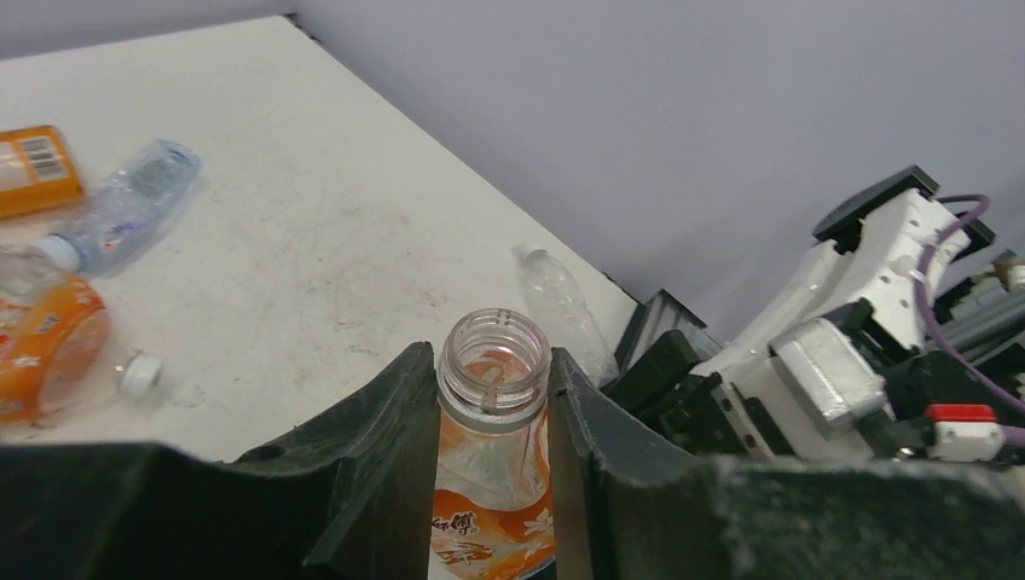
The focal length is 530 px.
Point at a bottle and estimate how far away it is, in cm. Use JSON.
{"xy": [97, 238], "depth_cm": 42.1}
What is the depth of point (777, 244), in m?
0.715
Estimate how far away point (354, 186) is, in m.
0.649
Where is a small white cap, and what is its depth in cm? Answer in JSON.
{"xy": [58, 250], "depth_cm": 39.6}
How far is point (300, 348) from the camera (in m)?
0.489
